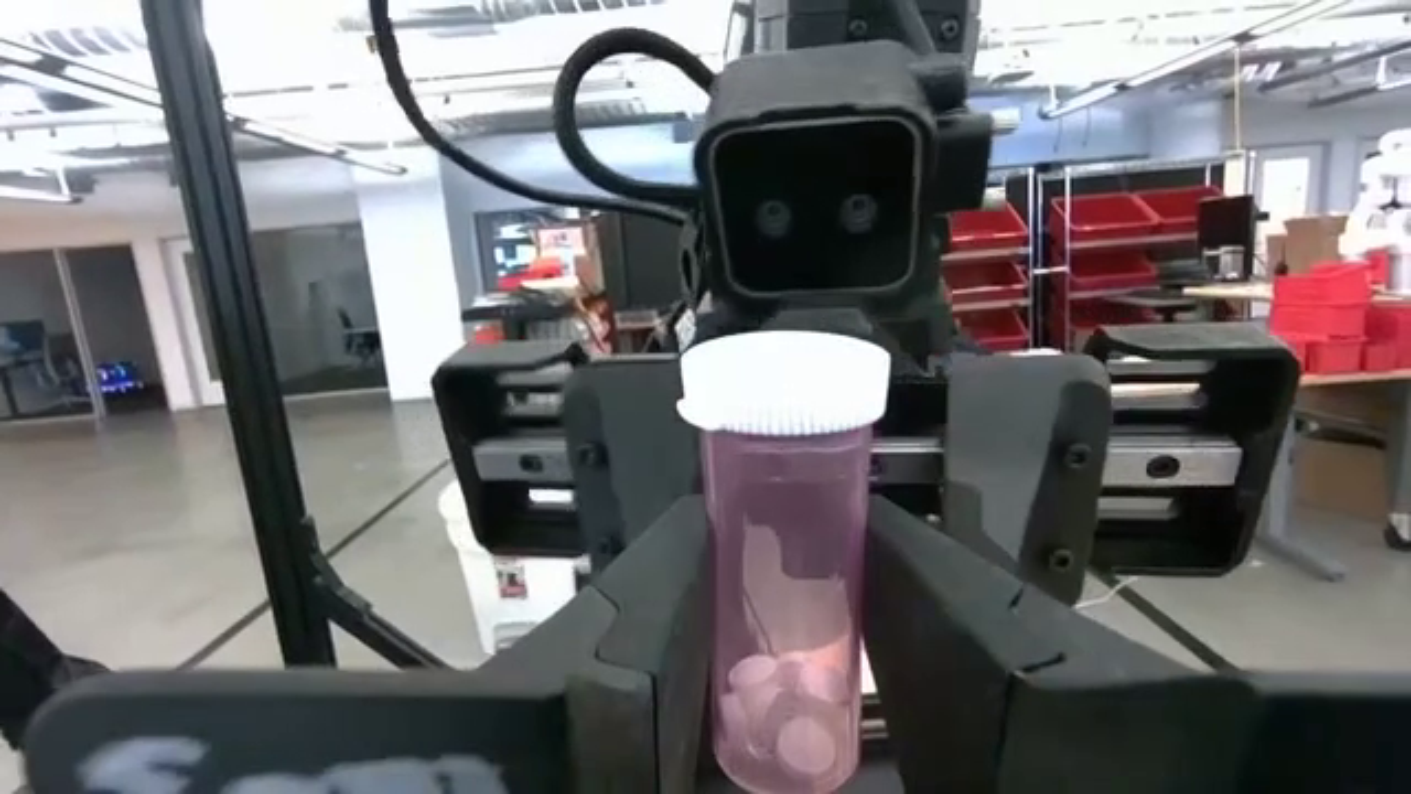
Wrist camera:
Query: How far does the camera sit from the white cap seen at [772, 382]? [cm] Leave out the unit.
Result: 8.5
